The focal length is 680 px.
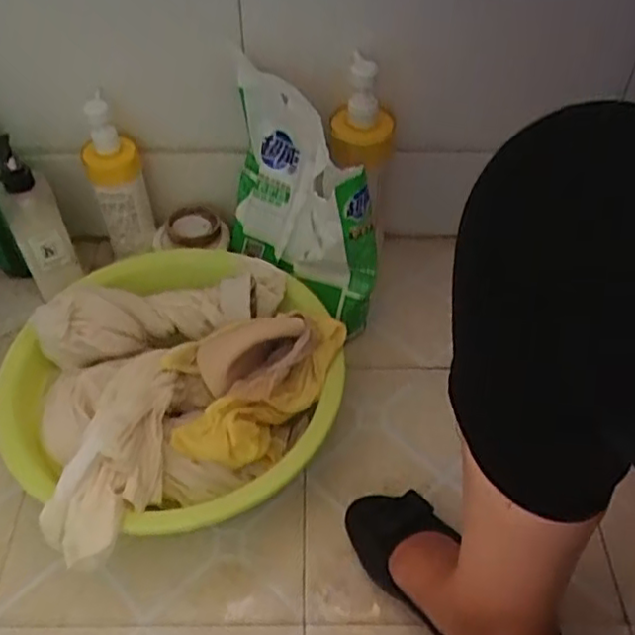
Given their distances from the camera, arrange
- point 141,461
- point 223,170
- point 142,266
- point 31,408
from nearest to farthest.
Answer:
point 141,461
point 31,408
point 142,266
point 223,170

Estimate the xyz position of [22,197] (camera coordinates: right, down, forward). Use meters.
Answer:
(-0.359, -0.146, 0.820)

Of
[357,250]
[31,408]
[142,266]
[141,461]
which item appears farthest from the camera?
[142,266]

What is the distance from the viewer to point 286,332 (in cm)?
66.2

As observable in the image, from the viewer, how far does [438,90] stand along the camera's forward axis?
2.268 ft

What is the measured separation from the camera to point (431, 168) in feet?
3.326

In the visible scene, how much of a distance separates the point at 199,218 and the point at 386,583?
0.541m

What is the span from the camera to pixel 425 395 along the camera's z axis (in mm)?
823

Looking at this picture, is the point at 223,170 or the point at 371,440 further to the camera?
the point at 223,170

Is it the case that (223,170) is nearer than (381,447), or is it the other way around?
(381,447)

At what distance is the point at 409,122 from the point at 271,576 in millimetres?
542

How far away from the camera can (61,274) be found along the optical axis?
875 millimetres

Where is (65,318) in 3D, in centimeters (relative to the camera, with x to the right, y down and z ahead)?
(-25.9, 0.2, 69.3)

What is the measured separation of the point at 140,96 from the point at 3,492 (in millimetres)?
536

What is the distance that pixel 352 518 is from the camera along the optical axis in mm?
677

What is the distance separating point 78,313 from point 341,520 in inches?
13.74

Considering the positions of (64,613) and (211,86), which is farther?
(211,86)

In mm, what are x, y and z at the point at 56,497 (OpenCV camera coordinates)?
(-225, 155, 580)

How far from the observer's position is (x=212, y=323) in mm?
769

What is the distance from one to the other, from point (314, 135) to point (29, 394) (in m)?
0.396

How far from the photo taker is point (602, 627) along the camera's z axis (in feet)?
2.114

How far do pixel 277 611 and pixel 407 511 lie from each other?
0.156 m

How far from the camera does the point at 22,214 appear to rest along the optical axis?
82.1 cm
